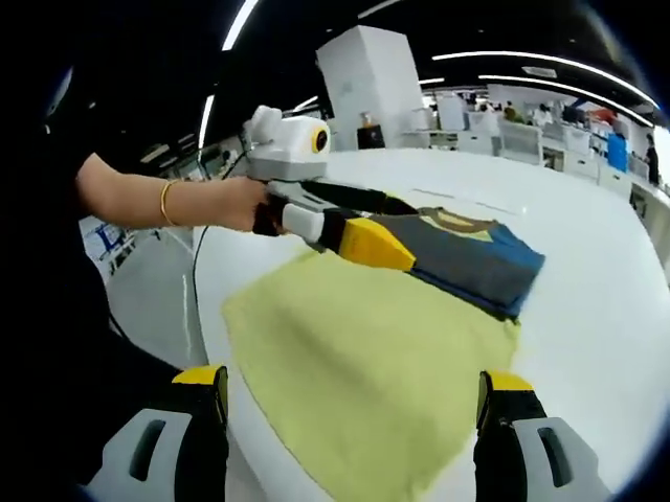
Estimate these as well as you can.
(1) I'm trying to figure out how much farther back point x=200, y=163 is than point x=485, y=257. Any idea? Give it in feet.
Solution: 11.9 feet
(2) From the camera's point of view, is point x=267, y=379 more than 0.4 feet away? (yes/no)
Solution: yes
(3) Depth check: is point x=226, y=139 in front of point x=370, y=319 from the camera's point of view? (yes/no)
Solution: no
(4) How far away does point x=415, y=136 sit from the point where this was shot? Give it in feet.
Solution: 8.1 feet
